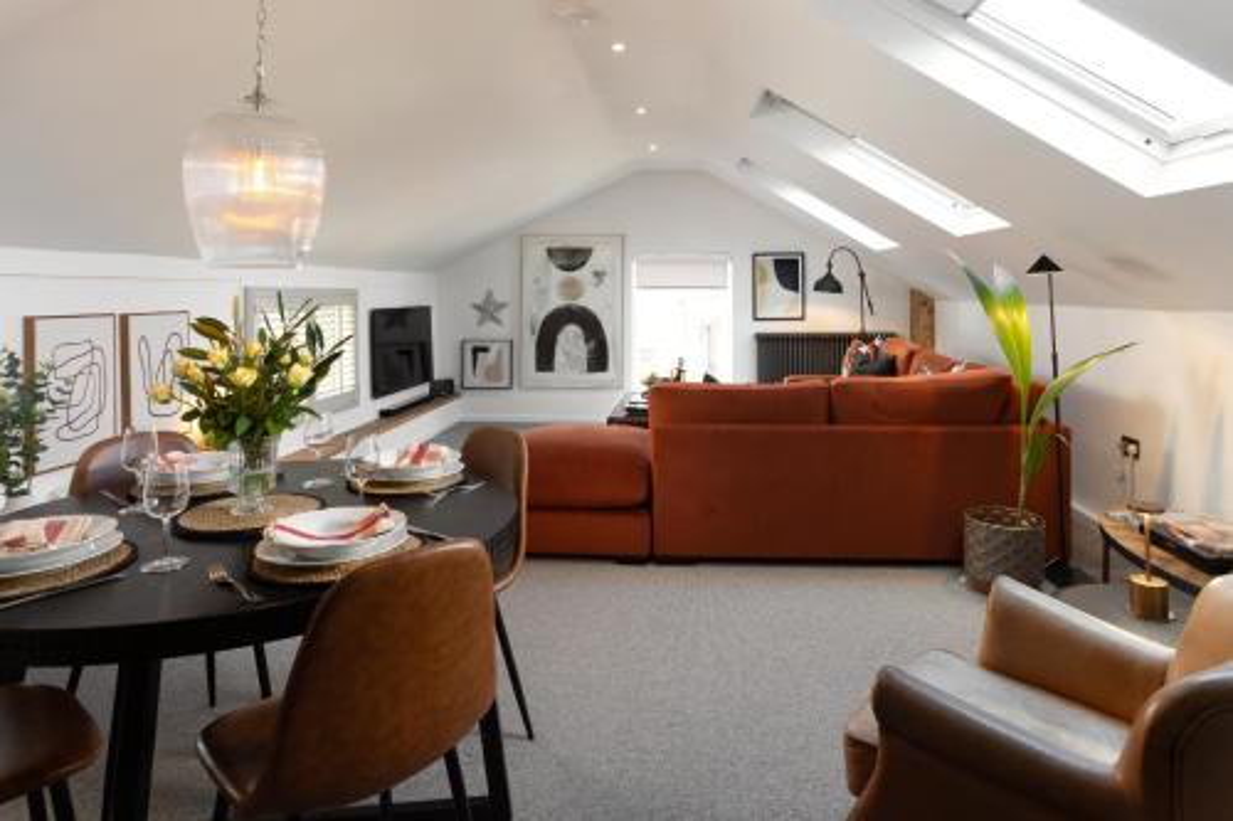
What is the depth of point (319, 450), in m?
2.17
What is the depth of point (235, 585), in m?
1.50
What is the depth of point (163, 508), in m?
1.68
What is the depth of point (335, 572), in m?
1.52
